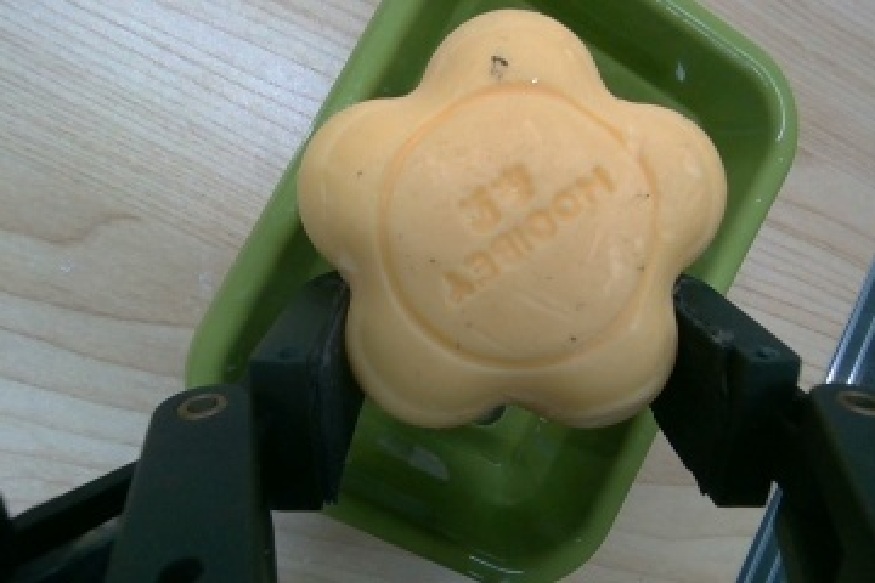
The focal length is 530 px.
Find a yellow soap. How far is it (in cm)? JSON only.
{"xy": [511, 195], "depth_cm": 7.0}
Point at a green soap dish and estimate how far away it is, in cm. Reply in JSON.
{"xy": [494, 496], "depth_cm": 13.1}
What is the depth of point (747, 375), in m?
0.069
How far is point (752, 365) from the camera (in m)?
0.069
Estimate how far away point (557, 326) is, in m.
0.073
